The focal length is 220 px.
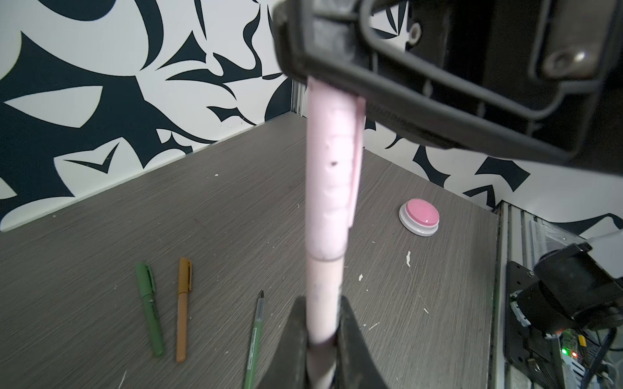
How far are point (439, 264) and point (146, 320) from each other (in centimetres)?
49.0

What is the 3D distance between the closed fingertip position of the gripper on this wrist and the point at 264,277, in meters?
0.30

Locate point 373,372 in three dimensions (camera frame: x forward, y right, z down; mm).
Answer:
(62, 15, 49)

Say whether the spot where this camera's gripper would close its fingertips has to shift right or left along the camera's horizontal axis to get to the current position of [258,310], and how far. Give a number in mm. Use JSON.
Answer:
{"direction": "left", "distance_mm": 90}

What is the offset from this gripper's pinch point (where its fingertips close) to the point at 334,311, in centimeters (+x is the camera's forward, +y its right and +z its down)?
(-2.4, 0.6, -1.3)

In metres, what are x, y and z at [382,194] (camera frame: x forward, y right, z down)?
(0.552, 0.160, 0.021)

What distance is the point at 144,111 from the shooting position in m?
0.48

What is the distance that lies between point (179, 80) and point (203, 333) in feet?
1.62

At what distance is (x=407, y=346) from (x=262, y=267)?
0.25 meters

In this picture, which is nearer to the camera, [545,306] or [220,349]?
[220,349]

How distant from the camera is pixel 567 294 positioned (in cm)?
29.1

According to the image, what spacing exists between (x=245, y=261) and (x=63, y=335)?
226 mm

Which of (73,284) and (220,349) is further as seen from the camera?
(73,284)

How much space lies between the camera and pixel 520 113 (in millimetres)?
55

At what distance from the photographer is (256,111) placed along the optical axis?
727 millimetres

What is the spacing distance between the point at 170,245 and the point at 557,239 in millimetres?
836

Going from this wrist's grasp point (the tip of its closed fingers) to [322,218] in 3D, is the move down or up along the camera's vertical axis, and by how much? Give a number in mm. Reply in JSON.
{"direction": "up", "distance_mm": 43}

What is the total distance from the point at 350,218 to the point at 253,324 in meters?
0.32

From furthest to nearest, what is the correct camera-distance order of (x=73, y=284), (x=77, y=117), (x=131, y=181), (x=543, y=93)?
1. (x=131, y=181)
2. (x=77, y=117)
3. (x=73, y=284)
4. (x=543, y=93)

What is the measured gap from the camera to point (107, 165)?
46.1cm

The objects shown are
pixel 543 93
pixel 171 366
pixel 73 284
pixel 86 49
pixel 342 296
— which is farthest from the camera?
pixel 86 49

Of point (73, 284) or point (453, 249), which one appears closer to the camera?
point (73, 284)

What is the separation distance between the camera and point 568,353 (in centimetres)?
33.9

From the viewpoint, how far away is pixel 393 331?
331 mm

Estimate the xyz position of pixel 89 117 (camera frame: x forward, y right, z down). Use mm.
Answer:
(409, -432, -119)

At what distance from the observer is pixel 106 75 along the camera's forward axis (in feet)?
1.32

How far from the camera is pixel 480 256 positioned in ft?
1.50
